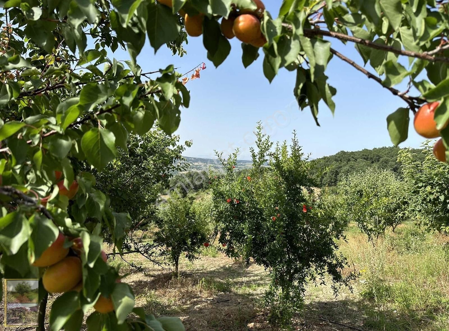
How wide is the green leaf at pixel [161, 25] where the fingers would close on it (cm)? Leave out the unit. 6.3
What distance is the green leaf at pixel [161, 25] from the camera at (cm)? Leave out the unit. 54.7
